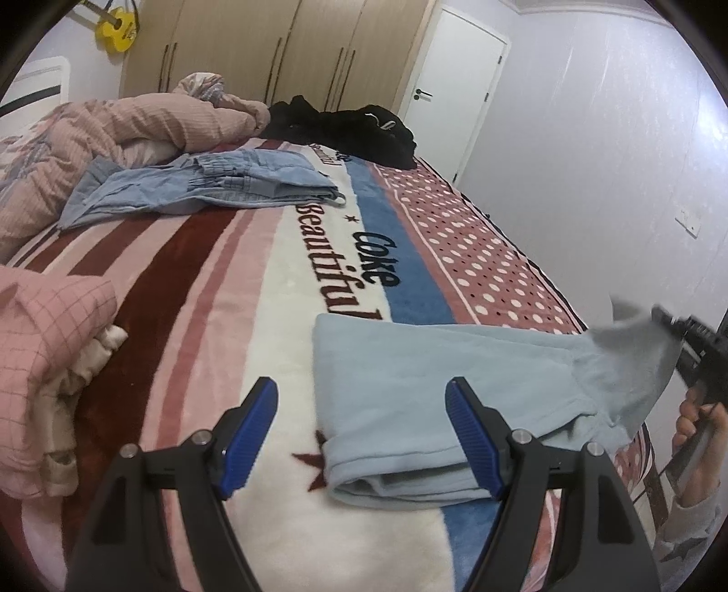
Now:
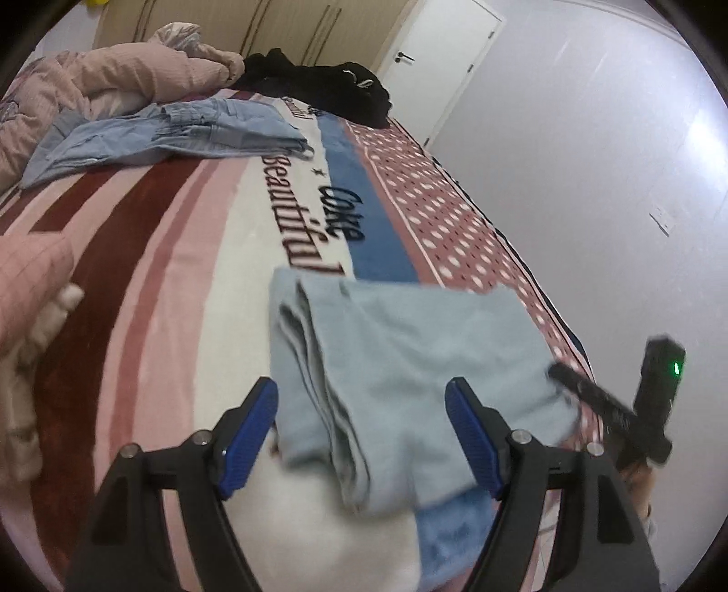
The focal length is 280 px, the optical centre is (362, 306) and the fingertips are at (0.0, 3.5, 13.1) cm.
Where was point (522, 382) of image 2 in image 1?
[553, 403]
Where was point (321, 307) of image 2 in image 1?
[356, 343]
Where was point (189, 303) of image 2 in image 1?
[231, 349]
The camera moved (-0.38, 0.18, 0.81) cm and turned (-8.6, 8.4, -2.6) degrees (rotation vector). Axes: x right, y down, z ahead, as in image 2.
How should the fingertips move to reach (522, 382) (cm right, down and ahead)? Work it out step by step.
In image 1: (553, 403)
Lens distortion: too large to triangulate
Depth: about 21.5 cm
Right of the camera: about 14.4 cm
Down from the camera: about 6.8 cm
Offset = (right, down, depth) - fingertips = (14.4, 6.8, 21.5) - (0.0, 3.5, 13.1) = (14.4, 3.3, 8.4) cm
Between the fingers? no
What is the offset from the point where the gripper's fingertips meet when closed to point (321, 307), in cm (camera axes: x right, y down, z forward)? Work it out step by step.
In image 1: (356, 343)
Lens distortion: small
With the camera's turn undone = (356, 343) rotated by (8.6, -8.4, 2.6) degrees = (314, 300)
Disparity in x = 314 - 321 = -7 px, too small to triangulate
Depth: about 21.2 cm
Right of the camera = (x - centre x) * depth / focal length = (321 - 362) * 21.2 / 280 = -3.1 cm
Down from the camera = (y - centre y) * depth / focal length = (307 - 306) * 21.2 / 280 = 0.1 cm
Offset = (right, down, depth) - fingertips = (-3.1, 0.1, 21.2) - (0.0, 3.5, 13.1) = (-3.1, -3.4, 8.1) cm
Between the fingers? no
